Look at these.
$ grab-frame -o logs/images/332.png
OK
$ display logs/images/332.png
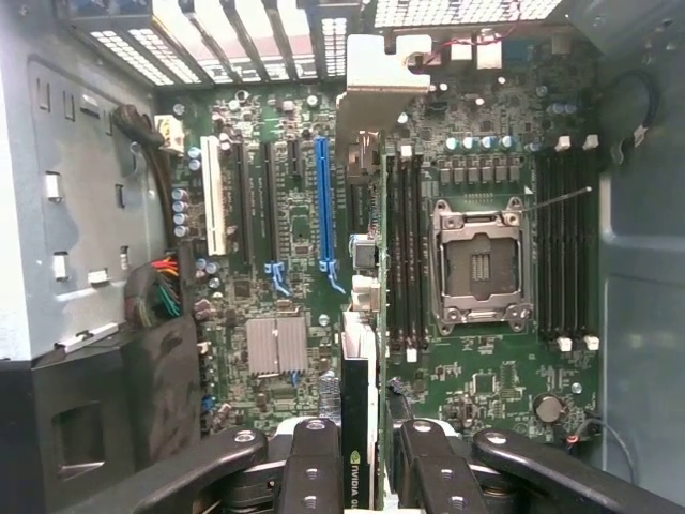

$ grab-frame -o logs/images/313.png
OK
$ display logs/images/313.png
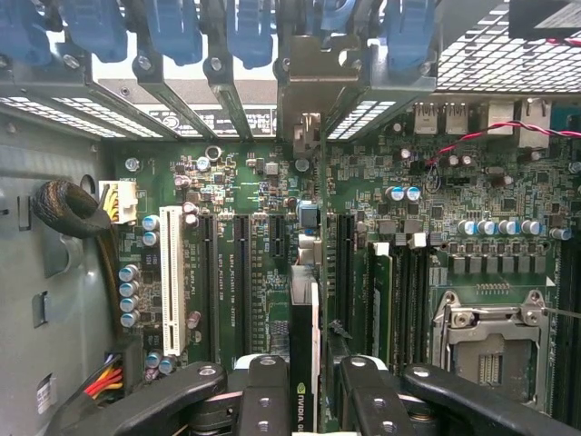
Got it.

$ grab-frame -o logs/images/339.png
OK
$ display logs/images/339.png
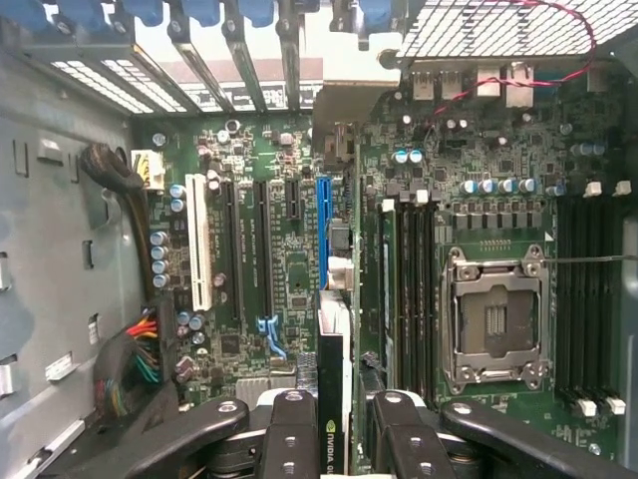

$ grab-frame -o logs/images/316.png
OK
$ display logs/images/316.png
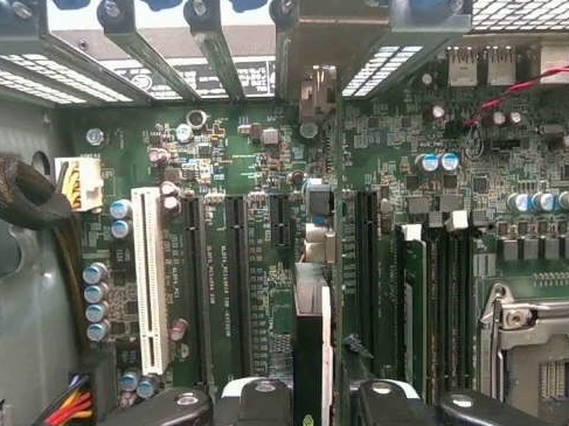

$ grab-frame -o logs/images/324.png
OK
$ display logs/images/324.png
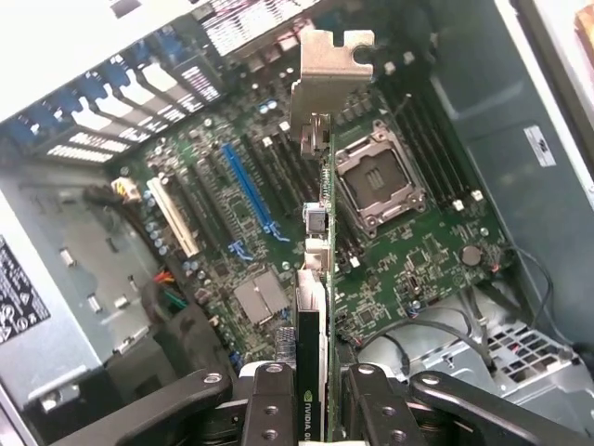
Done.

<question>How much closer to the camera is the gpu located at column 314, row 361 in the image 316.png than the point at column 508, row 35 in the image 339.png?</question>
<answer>7.0 cm</answer>
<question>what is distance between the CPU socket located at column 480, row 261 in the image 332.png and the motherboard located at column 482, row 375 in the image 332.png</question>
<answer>approximately 8.9 cm</answer>
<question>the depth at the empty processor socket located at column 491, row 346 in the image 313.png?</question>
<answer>approximately 22.4 cm</answer>
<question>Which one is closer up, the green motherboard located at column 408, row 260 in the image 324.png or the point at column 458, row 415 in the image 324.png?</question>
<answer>the point at column 458, row 415 in the image 324.png</answer>
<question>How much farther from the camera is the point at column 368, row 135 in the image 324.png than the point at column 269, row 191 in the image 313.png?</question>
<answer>14.8 cm</answer>
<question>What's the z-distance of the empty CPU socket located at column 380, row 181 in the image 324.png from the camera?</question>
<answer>approximately 36.6 cm</answer>
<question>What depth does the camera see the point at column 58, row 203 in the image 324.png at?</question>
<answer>approximately 28.3 cm</answer>
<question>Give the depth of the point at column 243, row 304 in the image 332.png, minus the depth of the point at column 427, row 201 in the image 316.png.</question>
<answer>10.5 cm</answer>
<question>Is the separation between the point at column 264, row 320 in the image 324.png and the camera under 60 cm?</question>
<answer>yes</answer>
